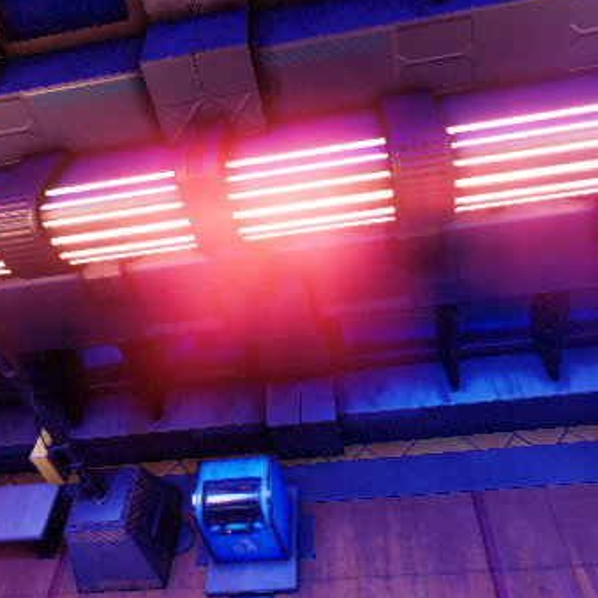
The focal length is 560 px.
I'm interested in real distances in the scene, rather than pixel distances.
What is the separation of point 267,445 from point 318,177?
4721mm

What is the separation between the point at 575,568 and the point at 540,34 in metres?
5.32

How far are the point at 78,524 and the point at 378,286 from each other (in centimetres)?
414

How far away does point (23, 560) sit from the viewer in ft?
24.7

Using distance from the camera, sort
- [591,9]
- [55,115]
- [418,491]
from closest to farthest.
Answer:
[591,9] → [55,115] → [418,491]

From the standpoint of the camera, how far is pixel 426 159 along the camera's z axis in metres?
3.85

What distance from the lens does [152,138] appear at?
472 cm

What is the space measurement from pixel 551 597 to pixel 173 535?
4123 millimetres

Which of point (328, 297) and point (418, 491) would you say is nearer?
point (328, 297)

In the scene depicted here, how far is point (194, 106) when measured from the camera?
4.37m

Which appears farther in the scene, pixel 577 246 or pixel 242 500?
pixel 242 500

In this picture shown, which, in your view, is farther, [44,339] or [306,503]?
[306,503]

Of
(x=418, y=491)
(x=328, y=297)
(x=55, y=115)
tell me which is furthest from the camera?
(x=418, y=491)

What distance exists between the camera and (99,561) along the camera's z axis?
267 inches

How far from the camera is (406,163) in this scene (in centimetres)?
387

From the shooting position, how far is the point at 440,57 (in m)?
4.20

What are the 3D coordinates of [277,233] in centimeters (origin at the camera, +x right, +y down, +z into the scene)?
(-17, -55, 445)

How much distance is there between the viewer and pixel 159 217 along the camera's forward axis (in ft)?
14.1

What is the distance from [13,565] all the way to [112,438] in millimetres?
1787

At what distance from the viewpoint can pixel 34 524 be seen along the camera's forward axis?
6.97 m

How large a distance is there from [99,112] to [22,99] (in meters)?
0.65

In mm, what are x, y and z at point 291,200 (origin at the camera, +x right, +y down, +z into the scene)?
(-56, -762, 4158)

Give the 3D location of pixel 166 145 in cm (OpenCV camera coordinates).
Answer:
(-114, -134, 467)
